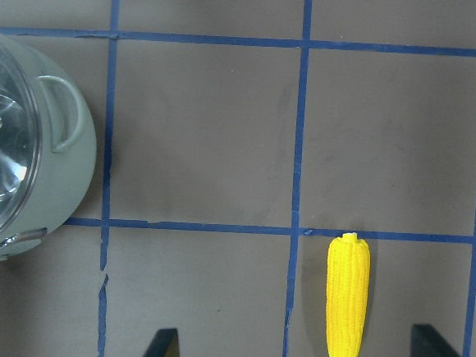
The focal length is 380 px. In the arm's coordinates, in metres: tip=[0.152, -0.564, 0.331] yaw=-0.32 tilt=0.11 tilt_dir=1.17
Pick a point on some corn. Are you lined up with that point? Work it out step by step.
Corn: at (349, 254)
Where the gripper would land: (274, 243)
Gap right in the picture ~ 0.087 m
Gap up in the picture ~ -0.009 m
Picture right, in the arm's axes = (cos(yaw), sin(yaw)) = (cos(-0.32), sin(-0.32)) = (0.949, -0.315)
Picture up, in the arm's axes = (-sin(yaw), cos(yaw)) = (0.315, 0.949)
Move = gap right * picture right + gap up * picture up = 0.087 * (0.949, -0.315) + (-0.009) * (0.315, 0.949) = (0.080, -0.036) m
Target = tip + move = (0.152, -0.564) + (0.080, -0.036) = (0.232, -0.600) m
Length of the move = sqrt(0.080**2 + (-0.036)**2) = 0.088 m
Lined up (within 0.02 m)? 0.088 >= 0.02, so no
